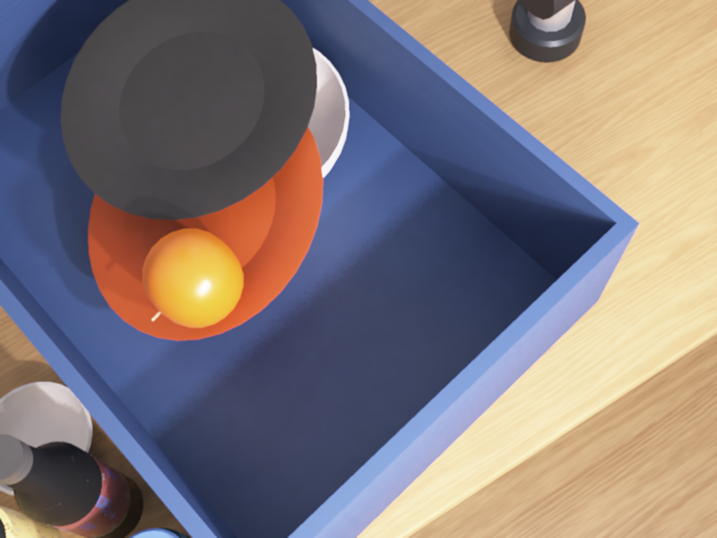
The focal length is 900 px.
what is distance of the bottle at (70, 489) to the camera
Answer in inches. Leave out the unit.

25.5

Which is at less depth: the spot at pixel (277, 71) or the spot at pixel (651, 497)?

spot at pixel (277, 71)

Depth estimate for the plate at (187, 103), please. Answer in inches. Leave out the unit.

31.8

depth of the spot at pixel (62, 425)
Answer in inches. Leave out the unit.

32.5

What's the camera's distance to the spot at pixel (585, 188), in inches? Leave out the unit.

27.7

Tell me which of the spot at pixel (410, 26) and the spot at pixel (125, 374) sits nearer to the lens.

spot at pixel (125, 374)

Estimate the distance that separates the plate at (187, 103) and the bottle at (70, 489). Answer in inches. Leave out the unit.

13.8

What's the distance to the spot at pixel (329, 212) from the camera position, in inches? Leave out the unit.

35.3

